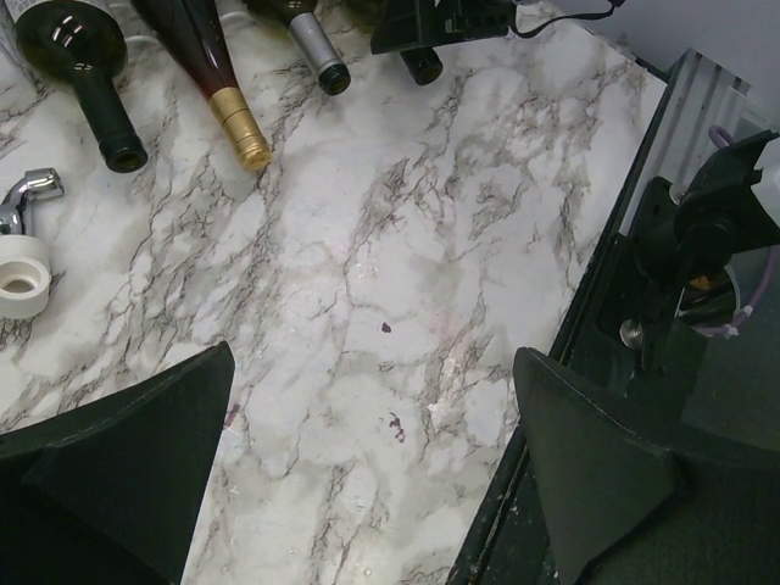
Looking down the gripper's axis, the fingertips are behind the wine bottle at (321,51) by 34.7 centimeters.
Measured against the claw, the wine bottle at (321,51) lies left.
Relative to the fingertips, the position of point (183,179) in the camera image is higher.
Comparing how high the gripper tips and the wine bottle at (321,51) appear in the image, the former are lower.
